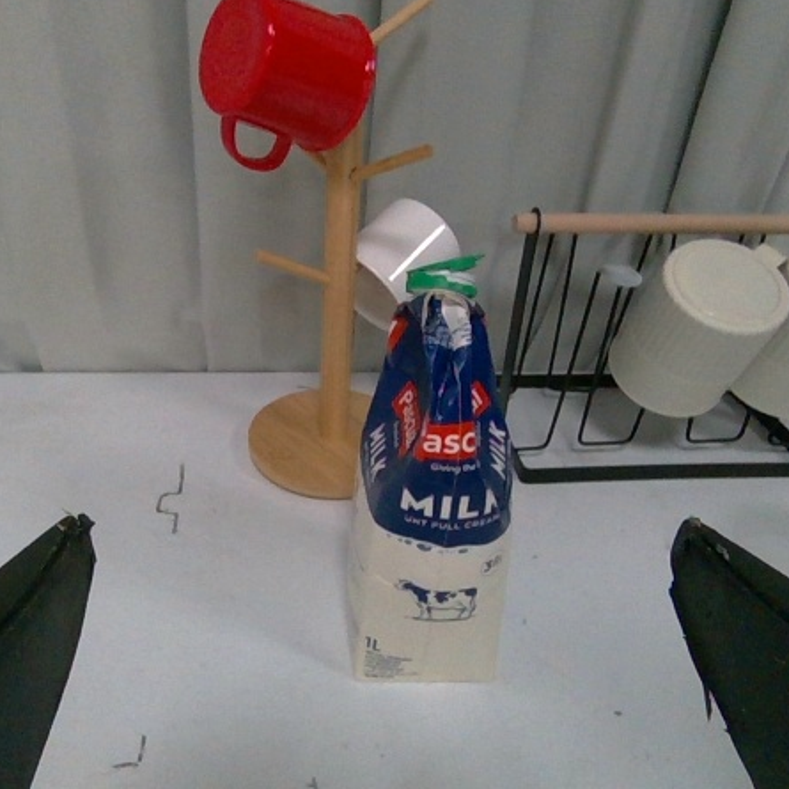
Seen from in front of a backlit sign showing this photo, does the cup appear to the right or left of the green cap at pixel <453, 275>?
Options: left | right
left
If someone said the cup is to the right of the green cap at pixel <453, 275> in this photo, would they be right?
Options: no | yes
no
